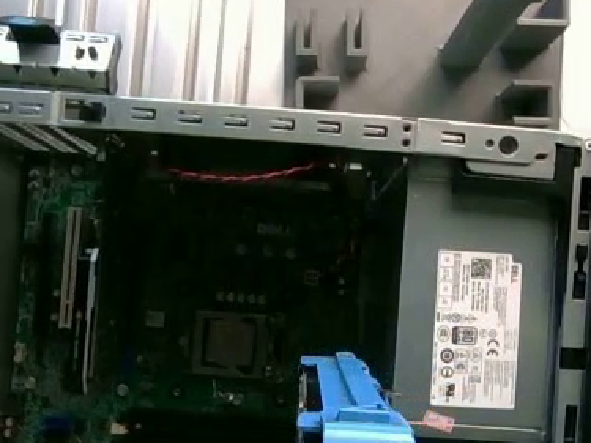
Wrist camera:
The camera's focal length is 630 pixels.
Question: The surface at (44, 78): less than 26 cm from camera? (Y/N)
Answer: N

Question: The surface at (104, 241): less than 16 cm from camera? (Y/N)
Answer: N

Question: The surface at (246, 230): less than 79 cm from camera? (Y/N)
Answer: Y

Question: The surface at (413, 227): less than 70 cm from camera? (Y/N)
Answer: Y

